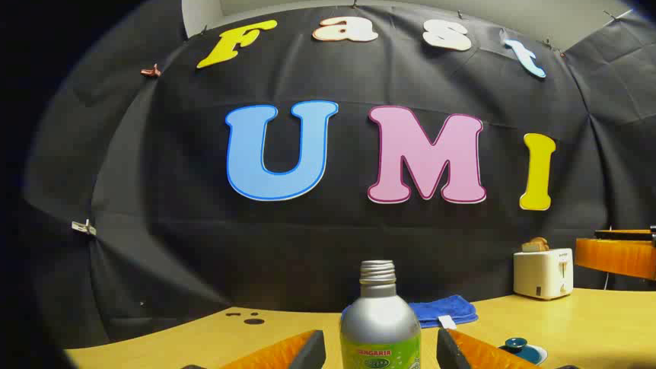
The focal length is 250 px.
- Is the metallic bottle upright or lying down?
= Upright
- Which is closest to the camera between the table located at x=581, y=322 and pixel x=327, y=309?
= table located at x=581, y=322
- Estimate how far from the lens pixel x=251, y=103 is. (in centimeters)
= 66.9
- Now find how far pixel x=327, y=309 is from the table located at x=581, y=322. (in centimeters)
= 62.3
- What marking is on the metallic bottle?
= It has a green label with printed lettering on it.
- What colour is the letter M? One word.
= Pink
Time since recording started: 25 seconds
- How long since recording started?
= 25 seconds
